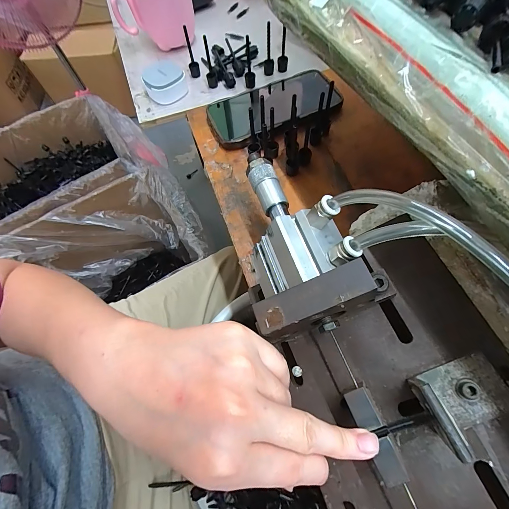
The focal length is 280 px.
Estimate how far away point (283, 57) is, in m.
0.385
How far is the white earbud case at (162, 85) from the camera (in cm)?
39.3
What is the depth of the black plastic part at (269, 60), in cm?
38.6
